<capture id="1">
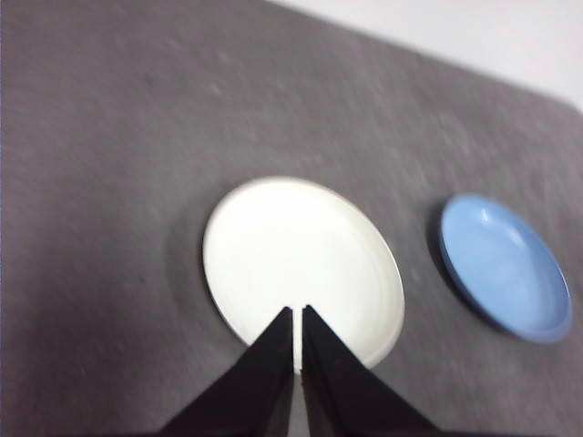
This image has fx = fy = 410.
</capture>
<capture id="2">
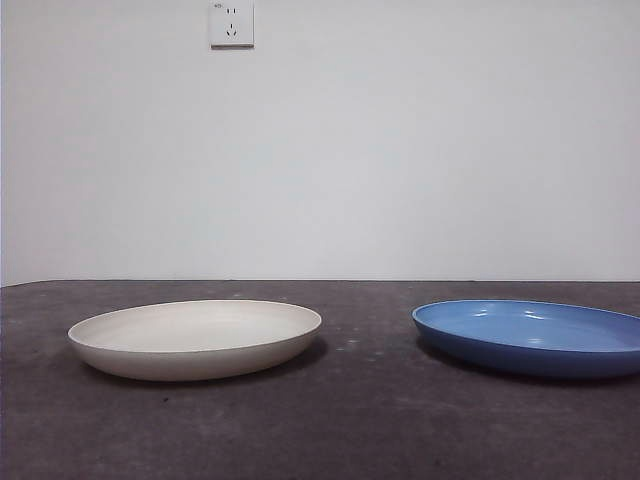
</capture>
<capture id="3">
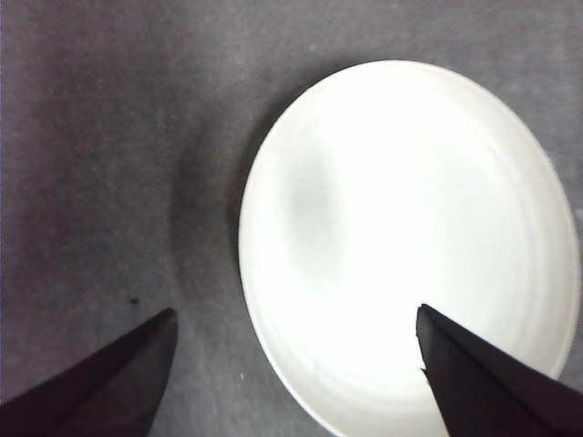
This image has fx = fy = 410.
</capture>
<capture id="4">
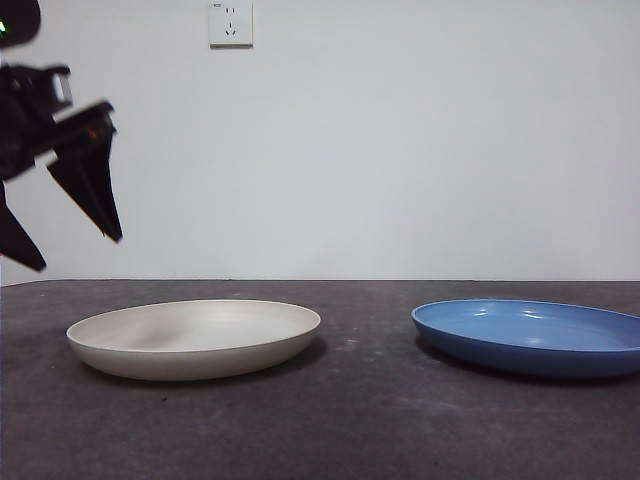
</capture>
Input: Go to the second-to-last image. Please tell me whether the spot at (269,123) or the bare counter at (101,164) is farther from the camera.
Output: Of the spot at (269,123) and the bare counter at (101,164), the more remote from the camera is the spot at (269,123).
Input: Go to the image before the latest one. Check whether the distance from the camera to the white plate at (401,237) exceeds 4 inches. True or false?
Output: true
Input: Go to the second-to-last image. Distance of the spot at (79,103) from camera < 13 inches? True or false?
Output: true
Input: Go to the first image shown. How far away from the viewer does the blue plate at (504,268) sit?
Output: The range from the camera to the blue plate at (504,268) is 21.3 inches.
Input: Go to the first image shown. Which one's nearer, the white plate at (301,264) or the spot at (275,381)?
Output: Measured from the camera, the closer of the white plate at (301,264) and the spot at (275,381) is the spot at (275,381).
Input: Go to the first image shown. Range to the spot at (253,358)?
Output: The spot at (253,358) lies at roughly 3.5 inches from the camera.
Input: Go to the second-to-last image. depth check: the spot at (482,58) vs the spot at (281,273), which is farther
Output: Between the spot at (482,58) and the spot at (281,273), the object deeper in the scene is the spot at (482,58).
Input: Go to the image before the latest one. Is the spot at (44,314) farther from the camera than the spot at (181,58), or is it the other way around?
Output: Of the spot at (44,314) and the spot at (181,58), the one with the larger depth is the spot at (181,58).
